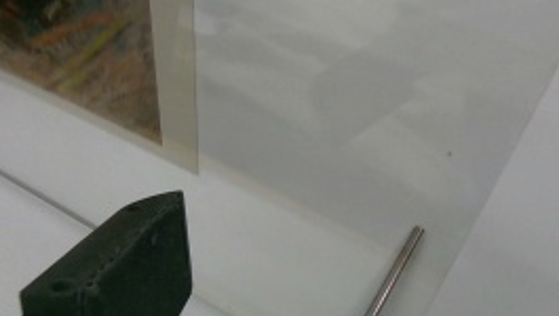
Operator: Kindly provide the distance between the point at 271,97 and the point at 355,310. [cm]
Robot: They're about 11.8 centimetres apart.
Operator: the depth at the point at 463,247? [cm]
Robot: Somewhere near 17.6 centimetres.
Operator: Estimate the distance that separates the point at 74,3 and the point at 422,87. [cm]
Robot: My estimate is 17.3 centimetres.
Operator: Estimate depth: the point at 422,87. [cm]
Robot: The depth is 24.3 centimetres.
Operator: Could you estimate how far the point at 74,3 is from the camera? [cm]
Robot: Close to 12.9 centimetres.
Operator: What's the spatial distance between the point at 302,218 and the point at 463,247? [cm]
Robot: 6.6 centimetres
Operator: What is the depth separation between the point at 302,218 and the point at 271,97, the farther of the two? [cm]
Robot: The point at 271,97 is 4.9 centimetres farther back.
